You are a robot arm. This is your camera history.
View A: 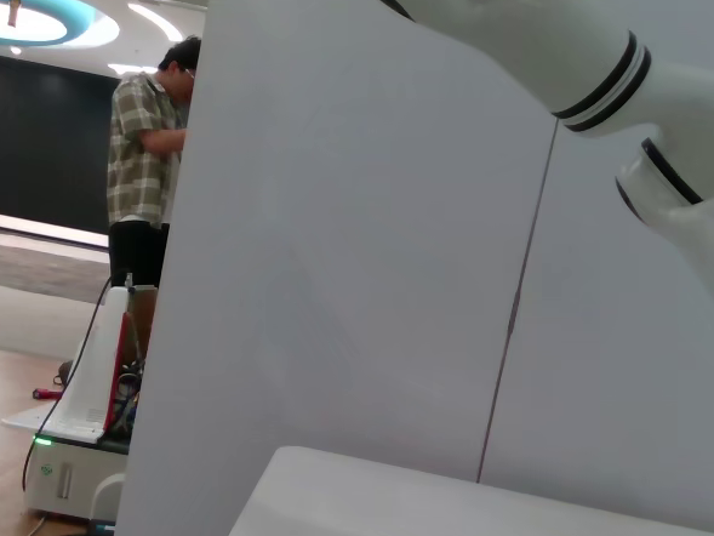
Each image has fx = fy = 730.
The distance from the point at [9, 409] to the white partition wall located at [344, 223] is 221.6 cm.
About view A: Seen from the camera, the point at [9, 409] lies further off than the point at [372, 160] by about 180.4 cm.
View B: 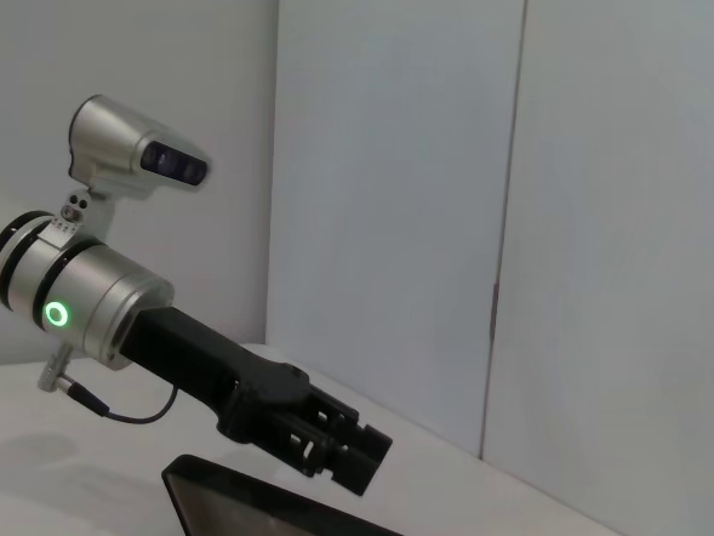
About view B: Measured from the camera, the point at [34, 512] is 44.9 cm away.
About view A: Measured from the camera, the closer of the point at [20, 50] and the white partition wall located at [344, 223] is the white partition wall located at [344, 223].
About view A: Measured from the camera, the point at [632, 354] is 75.3 cm away.
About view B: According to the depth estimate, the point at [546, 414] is 56.1 cm from the camera.
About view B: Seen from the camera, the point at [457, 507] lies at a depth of 51.6 cm.
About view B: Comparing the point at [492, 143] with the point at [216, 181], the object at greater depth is the point at [216, 181].
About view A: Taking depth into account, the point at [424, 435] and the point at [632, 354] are 23.0 cm apart.
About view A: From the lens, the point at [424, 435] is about 77.4 cm away.
